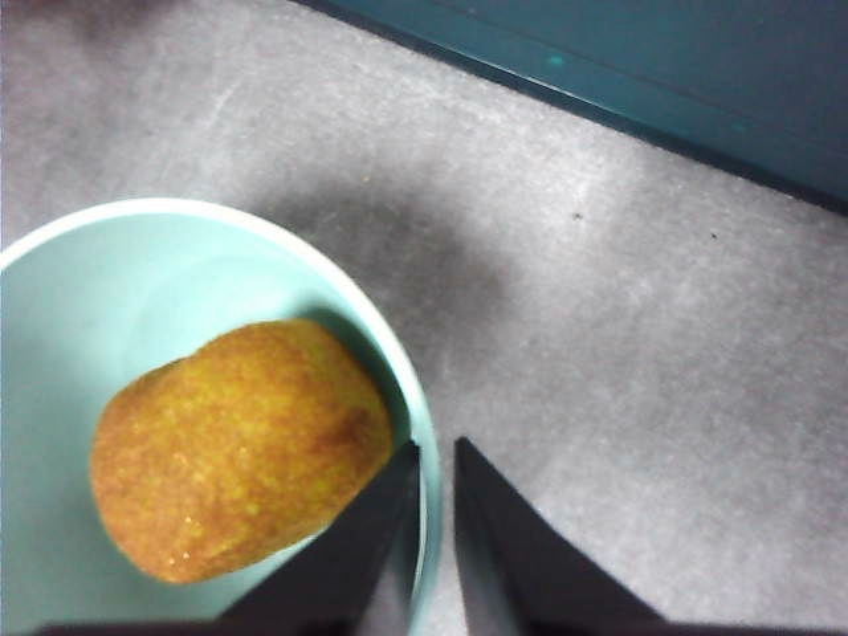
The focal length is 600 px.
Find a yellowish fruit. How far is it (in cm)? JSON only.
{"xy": [240, 444], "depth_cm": 12.3}
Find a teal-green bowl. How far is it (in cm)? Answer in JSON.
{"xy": [80, 305], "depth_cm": 14.0}
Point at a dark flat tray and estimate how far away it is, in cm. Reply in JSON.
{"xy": [663, 54], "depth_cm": 15.5}
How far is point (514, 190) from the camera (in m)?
0.163
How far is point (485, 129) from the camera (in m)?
0.165
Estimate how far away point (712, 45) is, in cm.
15.3
